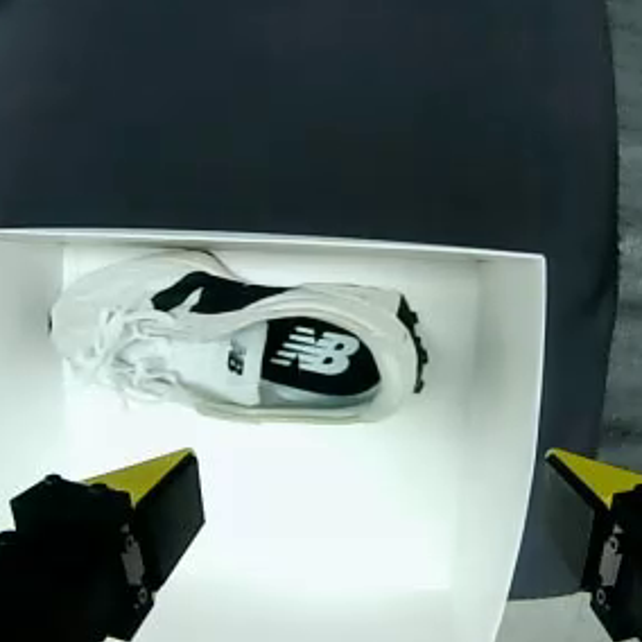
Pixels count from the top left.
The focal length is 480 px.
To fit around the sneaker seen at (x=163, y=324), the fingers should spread 90 mm.
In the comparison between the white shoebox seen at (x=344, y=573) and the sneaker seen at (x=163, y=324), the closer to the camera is the sneaker.
